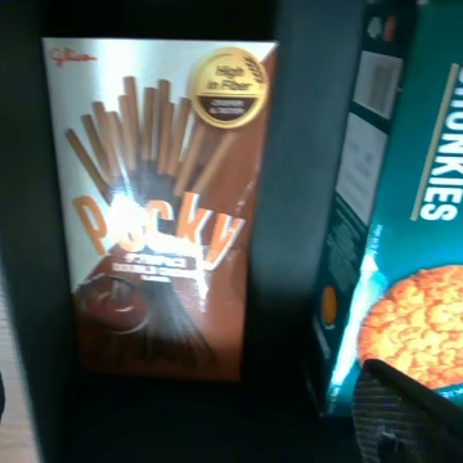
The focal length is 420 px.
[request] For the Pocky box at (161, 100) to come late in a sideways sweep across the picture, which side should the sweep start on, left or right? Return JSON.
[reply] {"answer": "right"}
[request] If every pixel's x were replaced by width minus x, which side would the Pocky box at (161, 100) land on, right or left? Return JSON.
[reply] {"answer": "right"}
